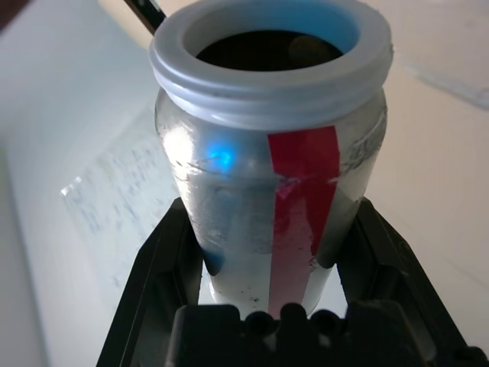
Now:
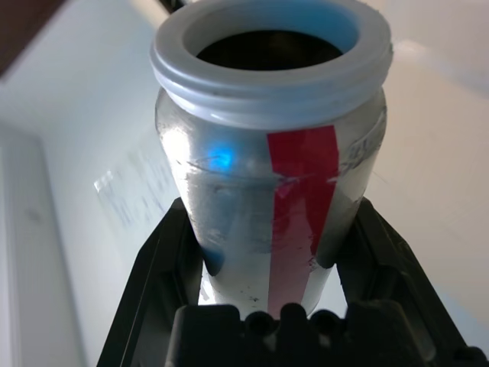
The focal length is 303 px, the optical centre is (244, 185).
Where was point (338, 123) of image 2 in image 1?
on the gripper
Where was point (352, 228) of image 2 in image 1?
on the gripper
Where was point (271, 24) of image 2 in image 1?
moved
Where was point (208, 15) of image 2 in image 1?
on the gripper
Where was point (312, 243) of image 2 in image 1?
on the gripper
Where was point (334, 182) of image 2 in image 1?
on the gripper
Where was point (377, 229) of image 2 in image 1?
on the gripper
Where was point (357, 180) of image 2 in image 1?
on the gripper
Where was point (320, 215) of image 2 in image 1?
on the gripper
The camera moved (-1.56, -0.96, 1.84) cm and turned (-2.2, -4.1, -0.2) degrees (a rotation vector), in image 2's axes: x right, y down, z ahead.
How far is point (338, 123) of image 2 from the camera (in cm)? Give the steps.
Match in image 1: it moves with the camera, so can't triangulate
Depth ≈ 5.6 cm
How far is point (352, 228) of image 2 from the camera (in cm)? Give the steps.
Match in image 1: it moves with the camera, so can't triangulate
Depth ≈ 9.1 cm
